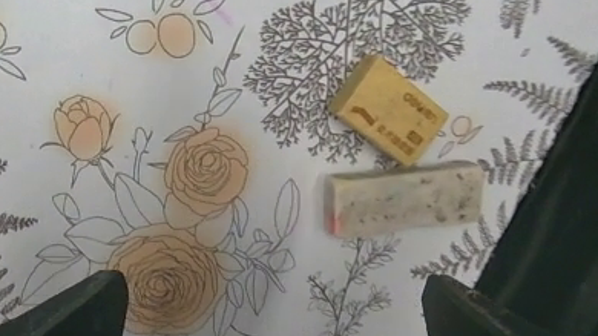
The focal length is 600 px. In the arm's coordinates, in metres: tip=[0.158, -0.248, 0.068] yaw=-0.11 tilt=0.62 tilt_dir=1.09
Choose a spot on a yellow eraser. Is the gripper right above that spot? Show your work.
Yellow eraser: at (385, 109)
Where the gripper would land: (234, 220)
Gap right in the picture ≈ 0.045 m
Gap up in the picture ≈ 0.037 m
Picture right, in the arm's axes = (cos(yaw), sin(yaw)) = (cos(-0.11), sin(-0.11)) = (0.994, -0.110)
Picture up, in the arm's axes = (-sin(yaw), cos(yaw)) = (0.110, 0.994)
Move = gap right * picture right + gap up * picture up = 0.045 * (0.994, -0.110) + 0.037 * (0.110, 0.994) = (0.049, 0.032) m
Target = tip + move = (0.158, -0.248) + (0.049, 0.032) = (0.207, -0.216) m
Length of the move = sqrt(0.049^2 + 0.032^2) = 0.059 m
Lined up (within 0.02 m)? 0.059 >= 0.02, so no
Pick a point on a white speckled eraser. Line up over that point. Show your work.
White speckled eraser: at (404, 198)
Where the gripper would land: (234, 220)
Gap right in the picture ≈ 0.055 m
Gap up in the picture ≈ 0.007 m
Picture right, in the arm's axes = (cos(yaw), sin(yaw)) = (cos(-0.11), sin(-0.11)) = (0.994, -0.110)
Picture up, in the arm's axes = (-sin(yaw), cos(yaw)) = (0.110, 0.994)
Move = gap right * picture right + gap up * picture up = 0.055 * (0.994, -0.110) + 0.007 * (0.110, 0.994) = (0.055, 0.001) m
Target = tip + move = (0.158, -0.248) + (0.055, 0.001) = (0.213, -0.247) m
Length of the move = sqrt(0.055^2 + 0.001^2) = 0.055 m
Lined up already (within 0.02 m)? 0.055 >= 0.02, so no
